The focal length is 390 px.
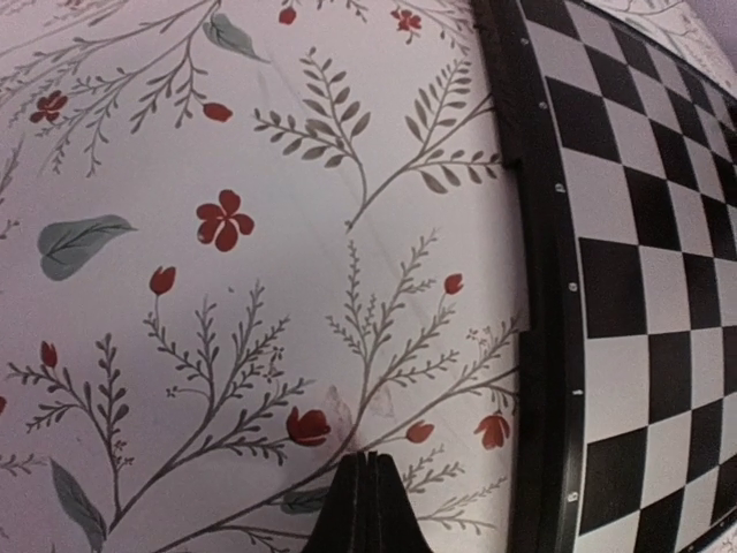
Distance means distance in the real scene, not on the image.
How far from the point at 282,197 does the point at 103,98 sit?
7.3 centimetres

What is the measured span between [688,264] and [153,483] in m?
0.20

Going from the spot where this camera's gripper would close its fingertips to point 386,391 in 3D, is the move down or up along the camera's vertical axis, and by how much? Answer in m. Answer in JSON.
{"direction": "up", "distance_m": 0.019}

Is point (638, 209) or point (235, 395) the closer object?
point (235, 395)

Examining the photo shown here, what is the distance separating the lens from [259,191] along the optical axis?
0.11m

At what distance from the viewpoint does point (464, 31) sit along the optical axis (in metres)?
0.14

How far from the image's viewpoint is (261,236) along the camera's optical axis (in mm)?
105

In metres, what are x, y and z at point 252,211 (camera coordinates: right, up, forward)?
(-0.031, 0.017, 0.106)

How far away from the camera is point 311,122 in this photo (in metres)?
0.12

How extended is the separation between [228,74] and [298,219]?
5.7 cm

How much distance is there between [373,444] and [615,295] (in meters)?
0.09

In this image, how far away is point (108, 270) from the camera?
0.09 meters

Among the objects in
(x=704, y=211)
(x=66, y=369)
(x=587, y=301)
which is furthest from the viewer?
(x=704, y=211)

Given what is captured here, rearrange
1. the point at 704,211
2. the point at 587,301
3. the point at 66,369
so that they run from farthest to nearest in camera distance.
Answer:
1. the point at 704,211
2. the point at 587,301
3. the point at 66,369

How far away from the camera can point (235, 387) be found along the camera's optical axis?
3.76 inches

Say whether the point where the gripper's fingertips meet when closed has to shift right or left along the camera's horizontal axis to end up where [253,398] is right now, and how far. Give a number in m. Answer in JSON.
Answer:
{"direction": "left", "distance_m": 0.029}

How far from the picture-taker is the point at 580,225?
0.364ft

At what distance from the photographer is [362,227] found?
0.11 m

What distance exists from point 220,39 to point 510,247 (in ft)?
0.40

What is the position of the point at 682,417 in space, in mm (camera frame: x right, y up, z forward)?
(120, -55, 108)

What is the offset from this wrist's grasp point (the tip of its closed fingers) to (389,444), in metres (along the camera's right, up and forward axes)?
(0.006, 0.004, 0.007)

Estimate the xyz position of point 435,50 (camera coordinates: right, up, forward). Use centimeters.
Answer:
(2.7, 8.6, 13.4)

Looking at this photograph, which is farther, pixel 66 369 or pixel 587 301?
pixel 587 301

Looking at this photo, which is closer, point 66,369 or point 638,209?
point 66,369

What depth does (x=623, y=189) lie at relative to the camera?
12.0 cm

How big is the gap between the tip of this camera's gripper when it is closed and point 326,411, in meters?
0.02

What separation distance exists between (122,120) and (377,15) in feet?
0.33
